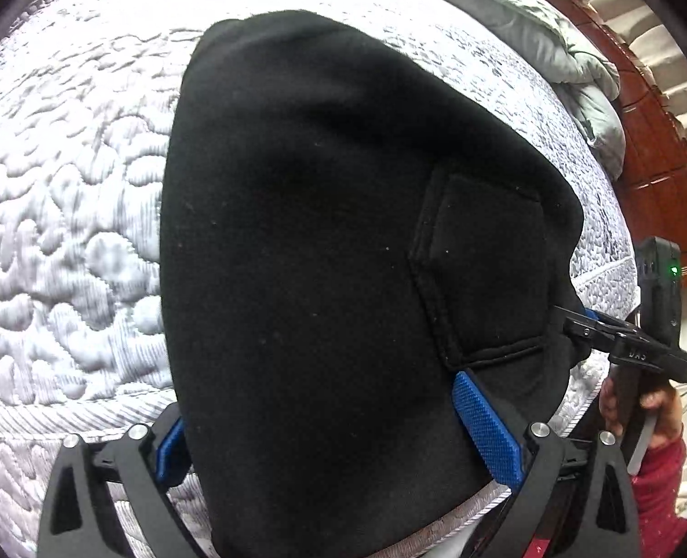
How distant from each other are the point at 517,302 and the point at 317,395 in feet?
0.38

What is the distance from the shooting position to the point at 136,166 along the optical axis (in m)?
0.10

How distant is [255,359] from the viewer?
7.3 centimetres

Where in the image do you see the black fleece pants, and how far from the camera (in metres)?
[338,254], 0.090 metres

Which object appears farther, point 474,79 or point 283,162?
point 474,79

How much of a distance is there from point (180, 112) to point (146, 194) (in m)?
0.05

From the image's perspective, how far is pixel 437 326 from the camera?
4.29 inches

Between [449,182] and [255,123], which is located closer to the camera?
[255,123]

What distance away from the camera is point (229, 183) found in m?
0.07

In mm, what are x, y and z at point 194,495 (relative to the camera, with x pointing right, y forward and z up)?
(-65, 82, -94)

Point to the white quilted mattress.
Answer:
(65, 208)

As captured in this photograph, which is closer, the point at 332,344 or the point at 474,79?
the point at 332,344

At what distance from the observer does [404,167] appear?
10.5 cm

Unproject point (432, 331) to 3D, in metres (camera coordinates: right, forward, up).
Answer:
(0.036, 0.108, -0.021)

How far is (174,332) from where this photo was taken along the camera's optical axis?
0.212 ft

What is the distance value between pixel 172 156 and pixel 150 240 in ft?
0.16

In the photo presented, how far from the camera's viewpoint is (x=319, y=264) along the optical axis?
8.6 centimetres

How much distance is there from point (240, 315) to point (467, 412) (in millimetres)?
90

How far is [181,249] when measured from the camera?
6.6cm
